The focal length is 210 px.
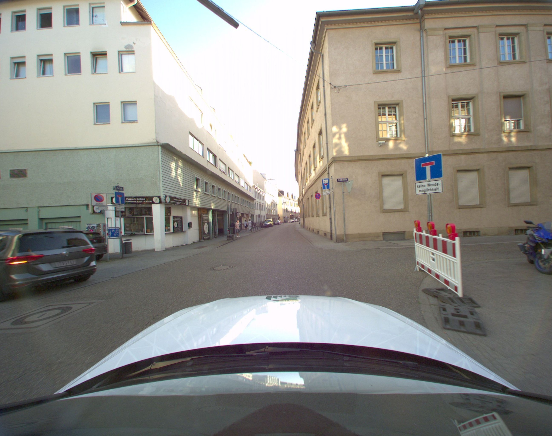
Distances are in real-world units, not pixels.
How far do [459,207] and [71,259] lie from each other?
1703 centimetres

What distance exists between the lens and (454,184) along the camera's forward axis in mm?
11881

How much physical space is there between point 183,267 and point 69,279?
2.70m

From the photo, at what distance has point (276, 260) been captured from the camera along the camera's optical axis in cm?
750

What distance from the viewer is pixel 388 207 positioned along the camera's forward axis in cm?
1241

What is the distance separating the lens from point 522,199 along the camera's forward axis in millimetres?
12045

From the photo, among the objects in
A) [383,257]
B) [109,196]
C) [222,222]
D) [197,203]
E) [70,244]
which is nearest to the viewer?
[70,244]

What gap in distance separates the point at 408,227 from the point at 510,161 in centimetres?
682

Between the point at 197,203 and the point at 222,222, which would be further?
the point at 222,222

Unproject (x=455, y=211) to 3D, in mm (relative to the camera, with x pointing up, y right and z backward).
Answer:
(289, 10111, -11896)

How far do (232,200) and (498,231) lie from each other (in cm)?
2592

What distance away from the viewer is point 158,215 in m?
12.3

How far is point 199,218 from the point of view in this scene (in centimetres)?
1867

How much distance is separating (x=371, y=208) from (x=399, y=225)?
1935mm

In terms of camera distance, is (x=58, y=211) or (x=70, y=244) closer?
(x=70, y=244)

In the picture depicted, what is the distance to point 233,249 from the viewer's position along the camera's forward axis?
11329mm

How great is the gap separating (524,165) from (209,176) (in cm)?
2252

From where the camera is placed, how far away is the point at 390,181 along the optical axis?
489 inches

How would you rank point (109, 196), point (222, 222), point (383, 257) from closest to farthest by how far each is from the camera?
point (383, 257), point (109, 196), point (222, 222)

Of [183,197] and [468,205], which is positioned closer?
[468,205]

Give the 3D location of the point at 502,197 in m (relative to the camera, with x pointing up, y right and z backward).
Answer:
(1.10, 12.81, -11.86)

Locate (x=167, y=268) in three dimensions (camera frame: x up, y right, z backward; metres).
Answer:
(-1.75, -3.82, -7.05)

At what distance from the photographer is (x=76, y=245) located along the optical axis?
5.32 metres
